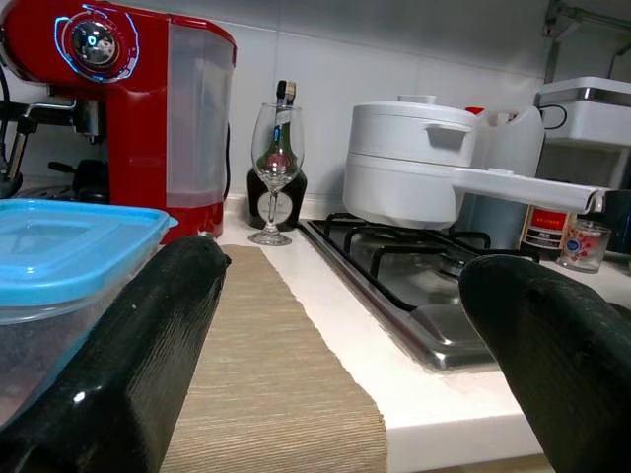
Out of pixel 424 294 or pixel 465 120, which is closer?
pixel 424 294

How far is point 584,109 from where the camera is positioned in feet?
2.46

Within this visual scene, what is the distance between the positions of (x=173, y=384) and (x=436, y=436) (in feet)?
0.68

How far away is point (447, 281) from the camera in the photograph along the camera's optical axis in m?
0.45

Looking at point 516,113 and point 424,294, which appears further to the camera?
point 516,113

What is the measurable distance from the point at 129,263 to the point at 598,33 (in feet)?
3.46

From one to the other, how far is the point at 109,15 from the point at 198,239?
1.492ft

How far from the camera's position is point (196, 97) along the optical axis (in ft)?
1.58

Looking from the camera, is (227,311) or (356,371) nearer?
(356,371)

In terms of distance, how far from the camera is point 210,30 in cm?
46.9

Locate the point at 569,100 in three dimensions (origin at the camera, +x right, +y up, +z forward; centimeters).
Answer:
(49.2, 25.6, 76.7)

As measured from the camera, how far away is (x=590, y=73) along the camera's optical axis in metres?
0.87

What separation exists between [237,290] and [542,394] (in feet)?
1.11

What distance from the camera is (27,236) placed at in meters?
0.23

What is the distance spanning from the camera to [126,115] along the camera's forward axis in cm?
46.1

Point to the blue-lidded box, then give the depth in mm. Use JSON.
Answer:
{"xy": [58, 246], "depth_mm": 216}

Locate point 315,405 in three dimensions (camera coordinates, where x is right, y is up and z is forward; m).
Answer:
(0.001, -0.098, 0.226)

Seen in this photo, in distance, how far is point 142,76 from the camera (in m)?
0.45
